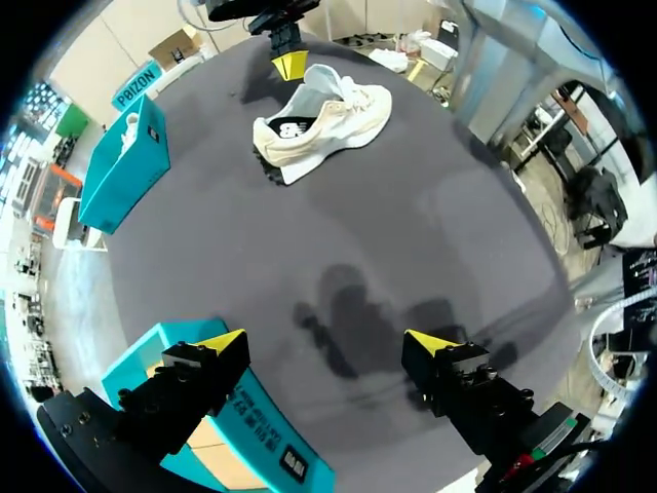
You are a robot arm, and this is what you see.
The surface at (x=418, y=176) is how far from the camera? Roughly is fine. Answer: 0.34m
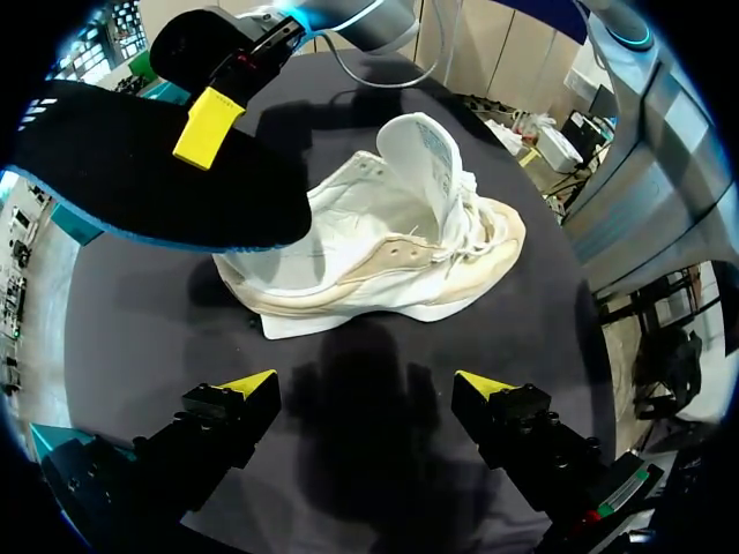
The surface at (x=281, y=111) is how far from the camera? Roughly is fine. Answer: 0.38m
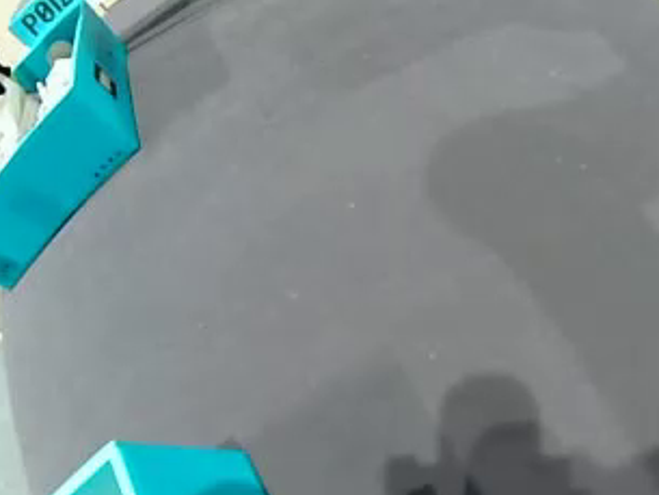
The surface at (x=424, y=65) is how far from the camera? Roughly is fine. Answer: 0.45m
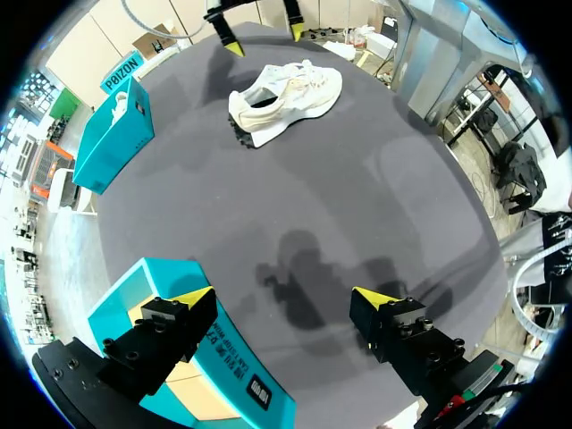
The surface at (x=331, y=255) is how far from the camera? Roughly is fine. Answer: 0.31m
